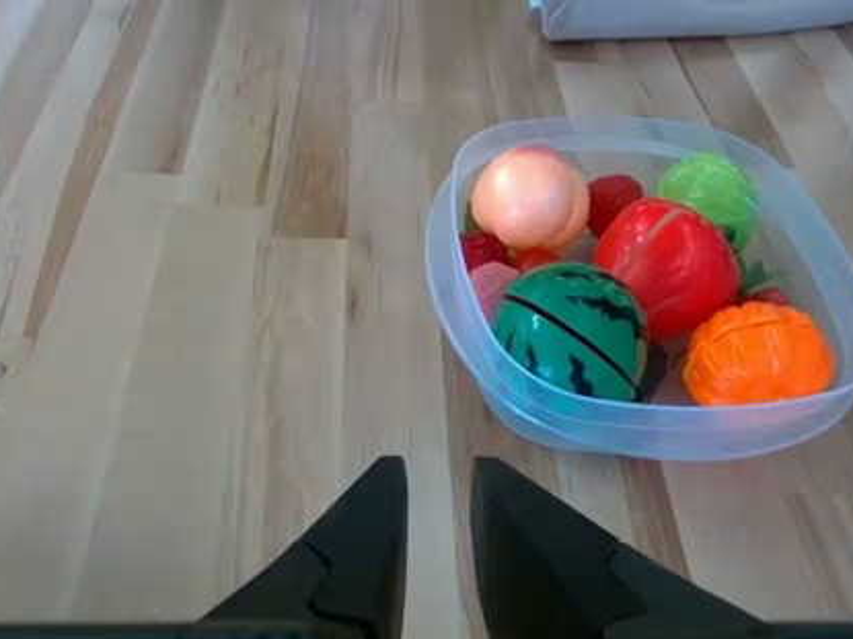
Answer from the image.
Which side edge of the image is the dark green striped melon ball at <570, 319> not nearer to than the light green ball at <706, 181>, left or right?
right
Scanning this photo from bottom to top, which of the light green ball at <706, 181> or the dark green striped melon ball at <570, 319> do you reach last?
the light green ball
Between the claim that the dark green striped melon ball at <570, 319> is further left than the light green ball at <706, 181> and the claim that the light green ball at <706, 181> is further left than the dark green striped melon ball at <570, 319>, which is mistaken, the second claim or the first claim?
the second claim
